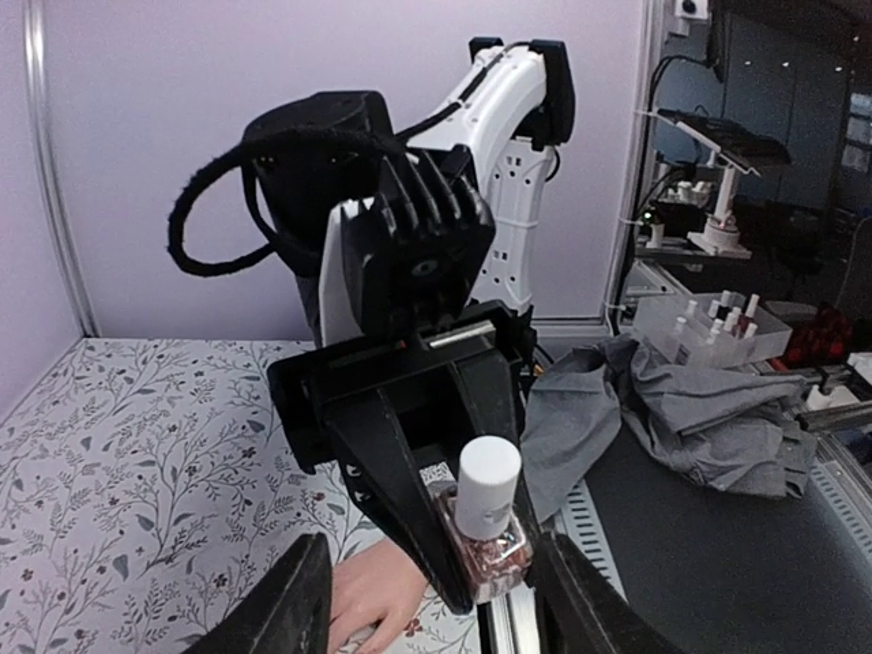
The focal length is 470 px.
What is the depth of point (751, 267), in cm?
113.7
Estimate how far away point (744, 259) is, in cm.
112.8
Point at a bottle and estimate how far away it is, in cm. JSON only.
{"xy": [492, 544], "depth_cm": 12.4}
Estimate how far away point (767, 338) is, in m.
0.69
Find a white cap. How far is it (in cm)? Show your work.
Location: (488, 457)
Edge pixels: (458, 485), (514, 491)
Size in the image = sqrt((514 - 458)^2 + (491 - 485)^2) = 56 px
Actual size ≈ 1.4 cm
Distance = focal length * actual size / size in the image = 470 * 1.4 / 56 = 11.8 cm
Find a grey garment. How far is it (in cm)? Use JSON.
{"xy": [710, 423], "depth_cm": 49.5}
